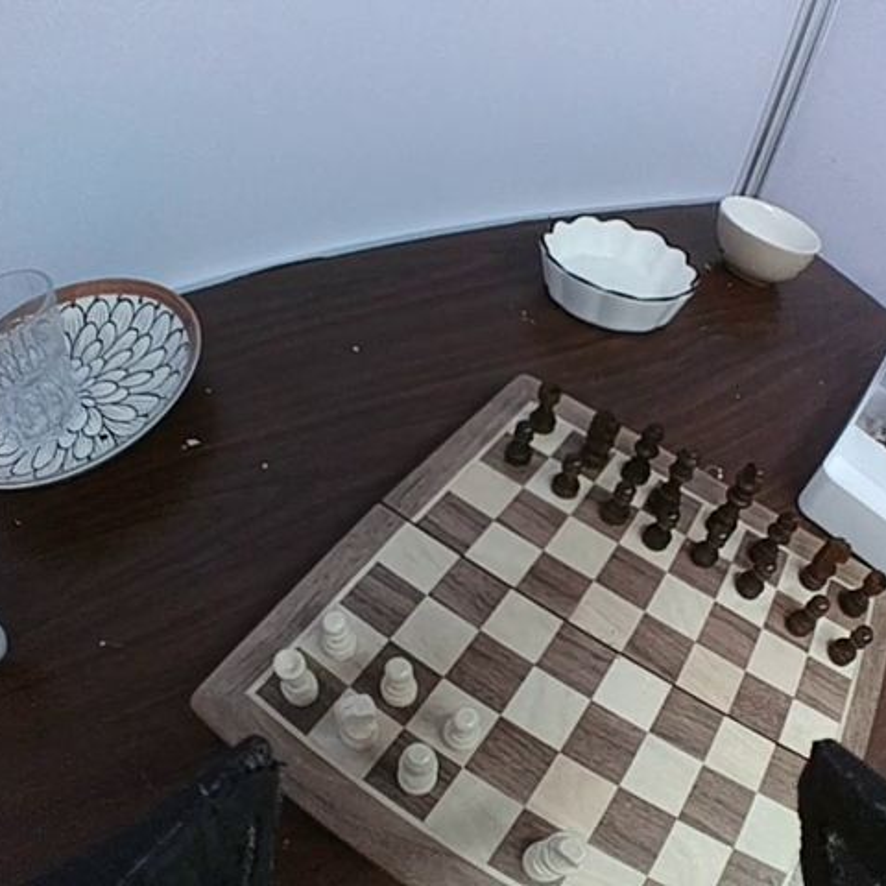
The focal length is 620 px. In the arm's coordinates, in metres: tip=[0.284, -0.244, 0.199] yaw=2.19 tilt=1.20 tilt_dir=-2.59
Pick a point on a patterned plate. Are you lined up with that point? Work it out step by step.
Patterned plate: pixel (135, 336)
Spot straight below the gripper: (469, 875)
Error right in the picture ~ -0.274 m
Error up in the picture ~ 0.305 m
Picture right, in the arm's axes = (cos(yaw), sin(yaw)) = (cos(2.19), sin(2.19)) = (-0.580, 0.814)
Picture up, in the arm's axes = (-sin(yaw), cos(yaw)) = (-0.814, -0.580)
Move = error right * picture right + error up * picture up = -0.274 * (-0.580, 0.814) + 0.305 * (-0.814, -0.580) = (-0.089, -0.400) m
New position = tip + move = (0.284, -0.244) + (-0.089, -0.400) = (0.195, -0.644) m
Length of the move = sqrt((-0.089)**2 + (-0.400)**2) = 0.410 m
Lined up (within 0.02 m)? 0.410 >= 0.02, so no
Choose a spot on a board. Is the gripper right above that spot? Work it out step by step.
Board: pixel (652, 706)
Spot straight below the gripper: (469, 875)
Error right in the picture ~ 0.080 m
Error up in the picture ~ 0.080 m
Picture right, in the arm's axes = (cos(yaw), sin(yaw)) = (cos(2.19), sin(2.19)) = (-0.580, 0.814)
Picture up, in the arm's axes = (-sin(yaw), cos(yaw)) = (-0.814, -0.580)
Move = error right * picture right + error up * picture up = 0.080 * (-0.580, 0.814) + 0.080 * (-0.814, -0.580) = (-0.112, 0.019) m
New position = tip + move = (0.284, -0.244) + (-0.112, 0.019) = (0.172, -0.225) m
Length of the move = sqrt((-0.112)**2 + 0.019**2) = 0.114 m
Lined up (within 0.02 m)? 0.114 >= 0.02, so no
